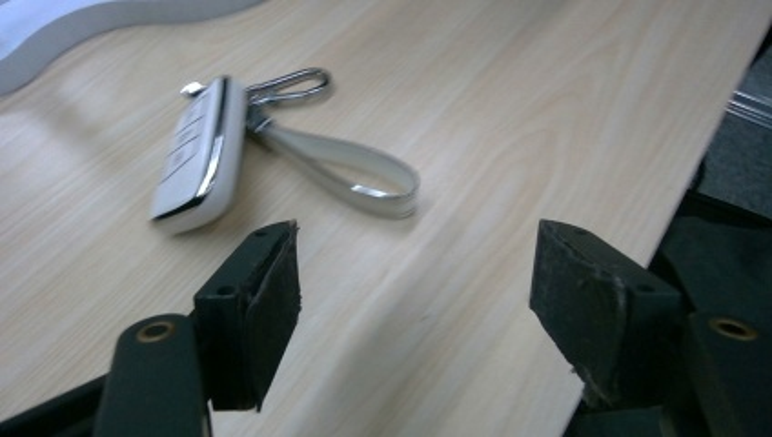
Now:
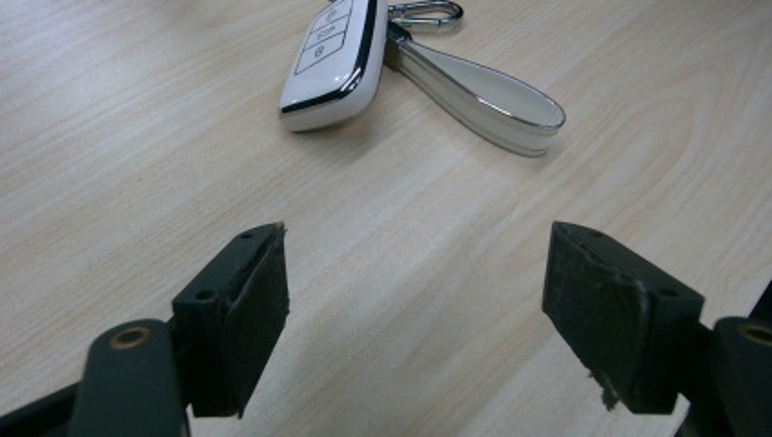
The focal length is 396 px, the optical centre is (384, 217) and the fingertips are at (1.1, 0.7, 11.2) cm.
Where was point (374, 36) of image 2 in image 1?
[227, 136]
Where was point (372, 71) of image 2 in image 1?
[226, 172]
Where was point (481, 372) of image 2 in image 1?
out of view
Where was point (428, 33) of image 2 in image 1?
[300, 104]
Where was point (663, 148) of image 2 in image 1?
[527, 186]
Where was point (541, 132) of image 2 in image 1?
[398, 200]
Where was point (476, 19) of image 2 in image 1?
[346, 80]
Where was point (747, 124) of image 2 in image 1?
[604, 148]
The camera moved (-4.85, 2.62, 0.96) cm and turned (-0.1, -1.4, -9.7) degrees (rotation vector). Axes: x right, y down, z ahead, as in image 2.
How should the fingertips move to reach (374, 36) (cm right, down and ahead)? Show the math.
Same point in image 1: (227, 136)
Lens distortion: small
Without the rotation = (227, 136) rotated by (0.1, 1.4, 9.7) degrees = (254, 112)
Parallax in x = 254 − 374 = -120 px
Pixels from centre = 254 − 384 = -130 px
Depth = (focal length × move right − pixels from centre × move ahead) / parallax = (396 × (-4.85) − (-130) × 0.96) / (-120) = (-1920.6 − (-124.8)) / (-120) = -1795.8 / (-120) = 15.0 cm
Right of the camera = (x − centre x) × depth / focal length = (374 − 384) × 15.0 / 396 = -0.4 cm
Down from the camera = (y − centre y) × depth / focal length = (36 − 217) × 15.0 / 396 = -6.9 cm
Offset = (right, down, depth) − fingertips = (-0.4, -6.9, 15.0) − (1.1, 0.7, 11.2) = (-1.5, -7.6, 3.8) cm
Would the fingertips close on that exact spot? no
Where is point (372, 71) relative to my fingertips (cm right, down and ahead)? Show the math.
Same point in image 1: (226, 172)
Lens distortion: small
Without the rotation = (226, 172) rotated by (0.1, 1.4, 9.7) degrees = (247, 147)
Parallax in x = 247 − 372 = -125 px
Pixels from centre = 247 − 384 = -137 px
Depth = (focal length × move right − pixels from centre × move ahead) / parallax = (396 × (-4.85) − (-137) × 0.96) / (-125) = (-1920.6 − (-131.52)) / (-125) = -1789.08 / (-125) = 14.3 cm
Right of the camera = (x − centre x) × depth / focal length = (372 − 384) × 14.3 / 396 = -0.4 cm
Down from the camera = (y − centre y) × depth / focal length = (71 − 217) × 14.3 / 396 = -5.3 cm
Offset = (right, down, depth) − fingertips = (-0.4, -5.3, 14.3) − (1.1, 0.7, 11.2) = (-1.5, -6.0, 3.1) cm
Would the fingertips close on that exact spot? no
